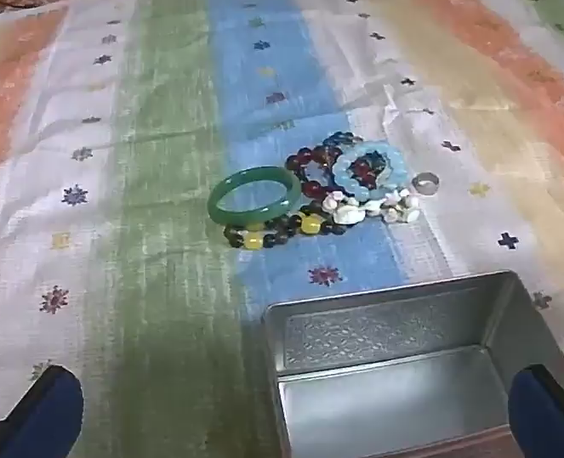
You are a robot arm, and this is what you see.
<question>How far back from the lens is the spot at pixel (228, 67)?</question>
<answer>22.2 inches</answer>
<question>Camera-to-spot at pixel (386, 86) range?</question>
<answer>20.8 inches</answer>
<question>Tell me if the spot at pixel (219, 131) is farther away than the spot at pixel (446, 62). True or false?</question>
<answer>false</answer>
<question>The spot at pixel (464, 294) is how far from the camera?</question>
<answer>10.9 inches</answer>
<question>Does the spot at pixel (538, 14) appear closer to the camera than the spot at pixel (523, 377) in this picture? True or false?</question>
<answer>false</answer>
